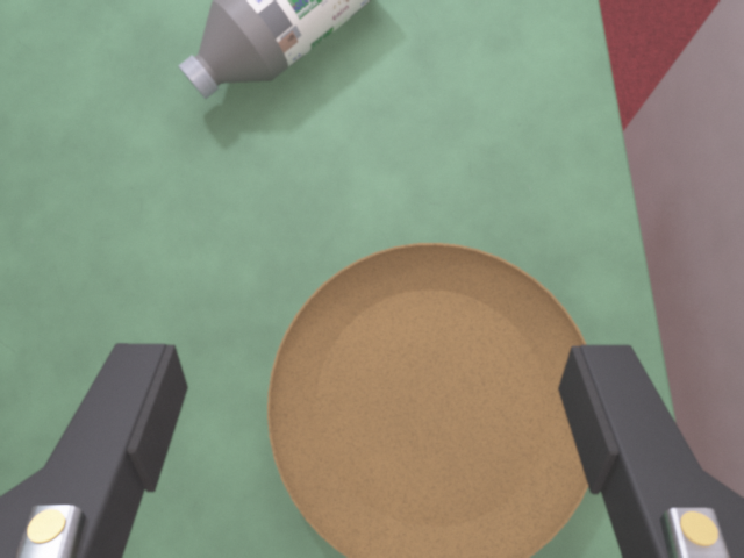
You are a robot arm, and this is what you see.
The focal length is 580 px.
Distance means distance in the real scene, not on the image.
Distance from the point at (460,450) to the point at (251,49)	320 mm
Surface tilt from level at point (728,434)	90 deg
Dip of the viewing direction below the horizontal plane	77 deg
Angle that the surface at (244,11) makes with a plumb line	79 deg
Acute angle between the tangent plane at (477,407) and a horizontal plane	0 deg
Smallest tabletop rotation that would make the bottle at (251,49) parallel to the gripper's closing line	40 deg
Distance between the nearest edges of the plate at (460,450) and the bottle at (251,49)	159 mm
